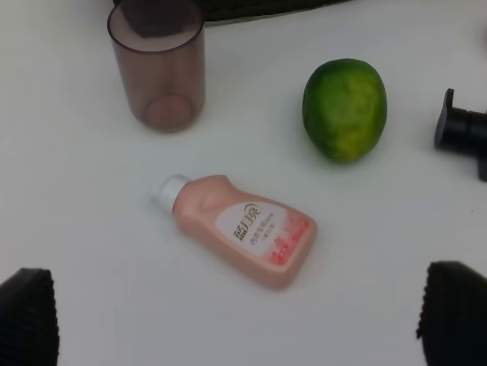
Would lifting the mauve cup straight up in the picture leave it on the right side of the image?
no
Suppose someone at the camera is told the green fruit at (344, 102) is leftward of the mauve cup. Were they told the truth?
no
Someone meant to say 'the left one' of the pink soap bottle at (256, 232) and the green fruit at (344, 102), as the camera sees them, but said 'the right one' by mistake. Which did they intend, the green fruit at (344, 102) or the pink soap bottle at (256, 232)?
the pink soap bottle
